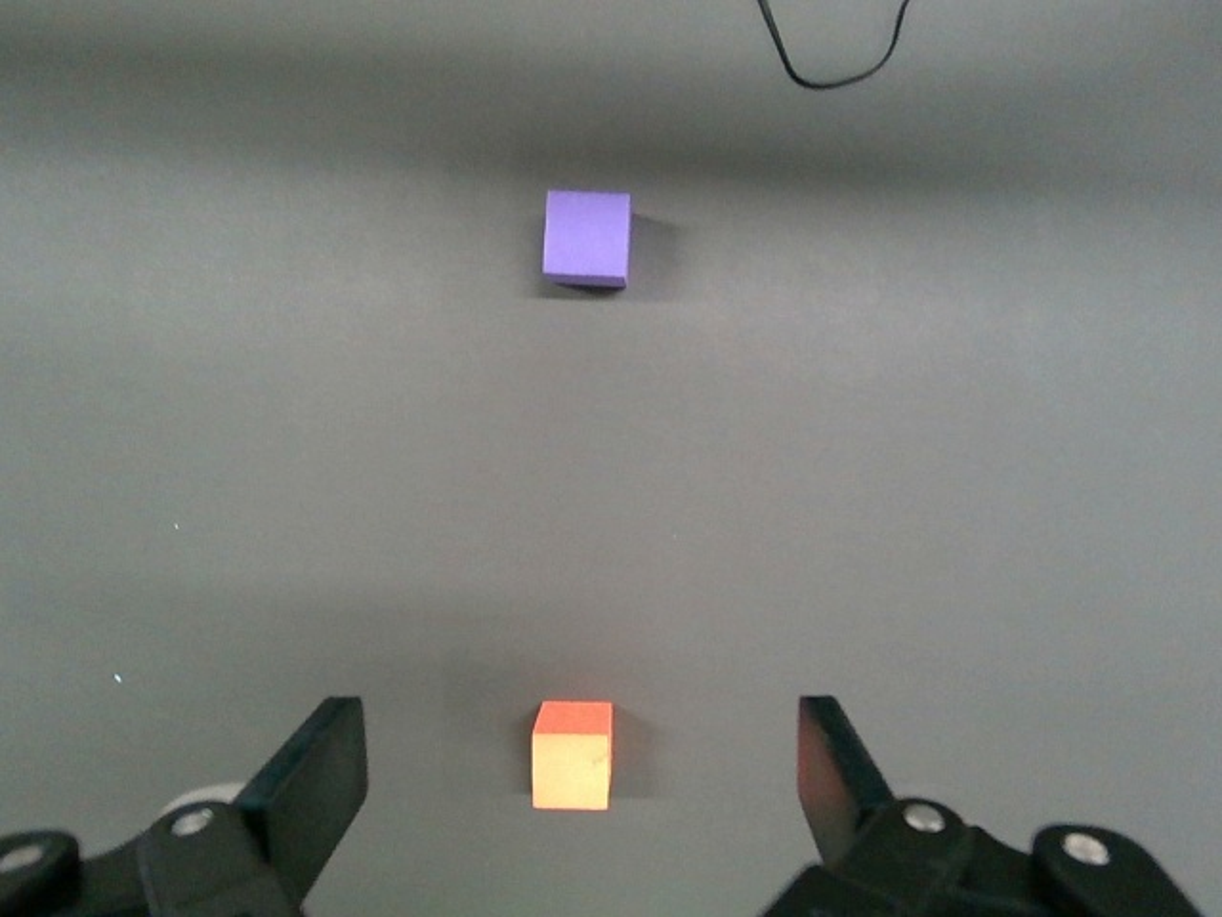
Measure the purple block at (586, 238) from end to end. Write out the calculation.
Physical span ~ 6.6 cm
Opposite edges: (584, 286), (589, 192)
Span in pixels = sqrt((589 - 584)**2 + (286 - 192)**2) = 94 px
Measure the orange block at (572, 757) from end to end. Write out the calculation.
Physical span ~ 8.2 cm
Opposite edges: (572, 702), (572, 809)
Span in pixels = 809 - 702 = 107 px
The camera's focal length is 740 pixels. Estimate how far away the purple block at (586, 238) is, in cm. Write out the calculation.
Depth = focal length * physical span / span in pixels = 740 * 6.6 / 94 = 52.0 cm
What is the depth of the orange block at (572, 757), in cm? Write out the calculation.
Depth = focal length * physical span / span in pixels = 740 * 8.2 / 107 = 56.7 cm
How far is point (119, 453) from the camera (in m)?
0.628
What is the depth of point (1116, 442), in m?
0.590
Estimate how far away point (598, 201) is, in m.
0.532
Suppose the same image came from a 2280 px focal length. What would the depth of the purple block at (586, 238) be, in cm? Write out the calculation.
Depth = focal length * physical span / span in pixels = 2280 * 6.6 / 94 = 160.1 cm
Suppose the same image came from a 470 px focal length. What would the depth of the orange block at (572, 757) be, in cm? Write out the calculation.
Depth = focal length * physical span / span in pixels = 470 * 8.2 / 107 = 36.0 cm
